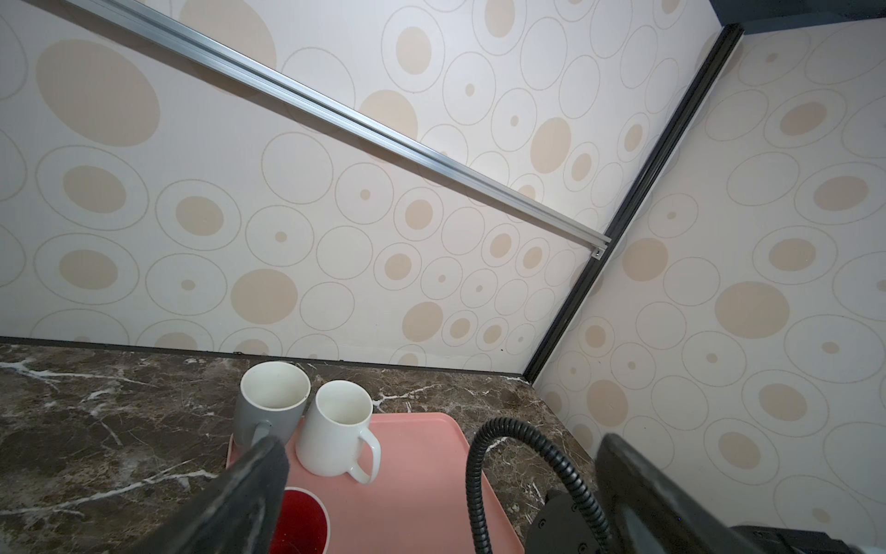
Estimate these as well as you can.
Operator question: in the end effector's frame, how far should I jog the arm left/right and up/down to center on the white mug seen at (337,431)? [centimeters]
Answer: Move 12.9cm to the left and 25.9cm down.
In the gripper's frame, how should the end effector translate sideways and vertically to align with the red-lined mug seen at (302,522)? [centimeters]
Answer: Go 14.0cm to the left and 27.1cm down.
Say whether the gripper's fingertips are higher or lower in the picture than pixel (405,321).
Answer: The gripper's fingertips are lower in the picture.
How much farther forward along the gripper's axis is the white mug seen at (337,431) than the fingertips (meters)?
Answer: Something like 0.214m.
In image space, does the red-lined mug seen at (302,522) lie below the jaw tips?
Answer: Yes.
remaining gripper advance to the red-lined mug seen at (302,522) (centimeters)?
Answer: 12.2cm ahead.
